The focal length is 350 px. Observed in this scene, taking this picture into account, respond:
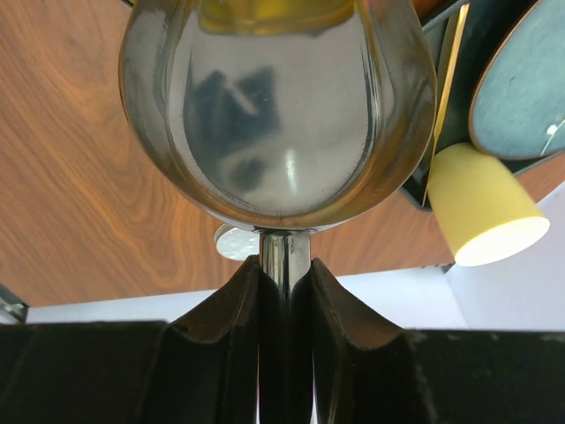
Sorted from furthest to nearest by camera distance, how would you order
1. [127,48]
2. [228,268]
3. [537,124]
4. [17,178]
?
[228,268], [537,124], [17,178], [127,48]

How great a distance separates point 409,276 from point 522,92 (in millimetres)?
469

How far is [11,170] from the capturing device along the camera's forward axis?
0.272 meters

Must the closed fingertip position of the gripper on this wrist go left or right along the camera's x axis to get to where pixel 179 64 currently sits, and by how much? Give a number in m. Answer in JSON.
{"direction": "left", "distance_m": 0.036}

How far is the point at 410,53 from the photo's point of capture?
12.2cm

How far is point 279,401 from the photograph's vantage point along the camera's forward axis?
11.1 cm

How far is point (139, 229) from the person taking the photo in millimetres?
371

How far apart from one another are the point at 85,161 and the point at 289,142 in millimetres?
228

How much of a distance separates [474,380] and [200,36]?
0.412 ft

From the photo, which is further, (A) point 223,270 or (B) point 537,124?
(A) point 223,270

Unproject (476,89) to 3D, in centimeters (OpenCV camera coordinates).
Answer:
(13.9, -9.5, 25.6)

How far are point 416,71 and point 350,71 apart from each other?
24mm

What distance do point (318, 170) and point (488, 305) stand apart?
607mm

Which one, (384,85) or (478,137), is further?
(478,137)

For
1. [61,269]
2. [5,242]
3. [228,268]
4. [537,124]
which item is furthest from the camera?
[228,268]

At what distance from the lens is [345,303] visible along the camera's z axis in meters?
0.090

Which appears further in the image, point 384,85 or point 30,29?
point 30,29

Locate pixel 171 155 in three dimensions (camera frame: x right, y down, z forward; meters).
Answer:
(-0.041, -0.021, 0.120)

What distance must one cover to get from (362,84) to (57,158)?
0.257 metres

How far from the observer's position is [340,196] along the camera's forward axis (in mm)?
124

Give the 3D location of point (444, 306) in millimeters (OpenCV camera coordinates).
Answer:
(302, 174, 672)

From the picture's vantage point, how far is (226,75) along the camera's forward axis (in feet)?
0.395

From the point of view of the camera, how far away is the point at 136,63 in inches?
4.58

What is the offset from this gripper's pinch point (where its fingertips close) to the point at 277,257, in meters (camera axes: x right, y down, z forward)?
(-0.003, -0.004, -0.030)

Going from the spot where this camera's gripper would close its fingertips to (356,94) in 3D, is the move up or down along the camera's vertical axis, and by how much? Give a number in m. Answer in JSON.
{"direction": "up", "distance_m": 0.061}

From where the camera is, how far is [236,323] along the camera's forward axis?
0.257ft

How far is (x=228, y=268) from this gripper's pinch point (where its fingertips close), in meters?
0.353
